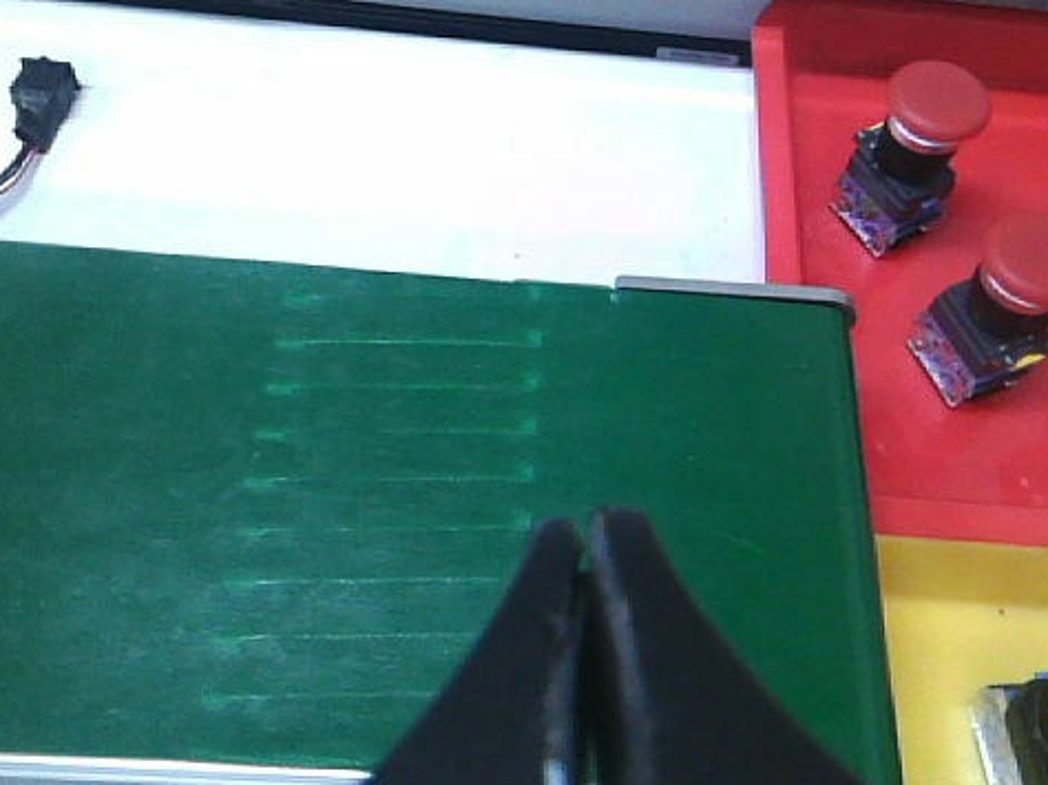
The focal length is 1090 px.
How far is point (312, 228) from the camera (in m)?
0.435
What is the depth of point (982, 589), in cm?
36.8
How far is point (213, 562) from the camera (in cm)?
29.2
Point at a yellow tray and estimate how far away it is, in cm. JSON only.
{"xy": [980, 615], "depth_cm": 37.1}
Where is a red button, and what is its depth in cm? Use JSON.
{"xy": [936, 98], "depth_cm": 39.5}
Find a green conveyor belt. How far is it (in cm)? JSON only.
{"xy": [211, 507], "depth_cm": 30.0}
